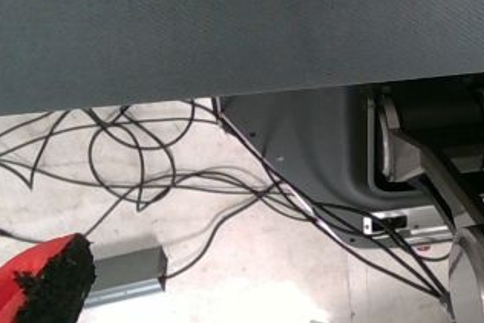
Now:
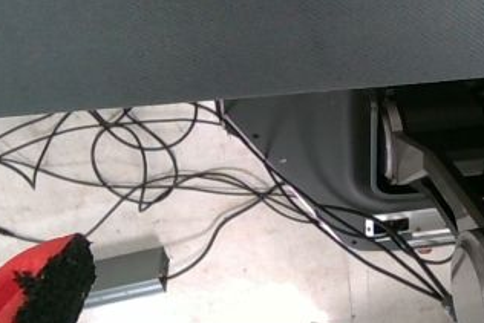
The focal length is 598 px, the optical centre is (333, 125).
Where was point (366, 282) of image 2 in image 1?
[365, 280]
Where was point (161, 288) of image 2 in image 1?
[160, 288]
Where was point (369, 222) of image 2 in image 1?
[367, 220]
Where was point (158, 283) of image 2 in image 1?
[157, 283]
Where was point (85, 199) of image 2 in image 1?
[82, 199]
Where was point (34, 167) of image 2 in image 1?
[31, 168]
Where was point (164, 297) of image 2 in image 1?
[163, 297]
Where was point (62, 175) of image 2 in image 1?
[59, 175]
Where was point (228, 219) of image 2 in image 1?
[227, 218]
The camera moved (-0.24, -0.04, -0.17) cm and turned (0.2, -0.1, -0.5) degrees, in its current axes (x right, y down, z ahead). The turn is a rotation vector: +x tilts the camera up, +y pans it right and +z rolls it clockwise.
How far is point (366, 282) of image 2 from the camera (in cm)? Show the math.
Match in image 1: (365, 280)
Lens distortion: small
With the camera's turn undone = (365, 280) rotated by (-0.2, 0.1, 0.5) degrees = (365, 283)
Parallax in x = 365 - 366 = -1 px, too small to triangulate
Estimated depth ~ 149.2 cm
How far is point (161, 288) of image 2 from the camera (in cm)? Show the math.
Match in image 1: (160, 288)
Lens distortion: small
With the camera's turn undone = (160, 288) rotated by (-0.2, 0.1, 0.5) degrees = (160, 289)
Parallax in x = 160 - 161 = -1 px, too small to triangulate
Estimated depth ~ 127.7 cm
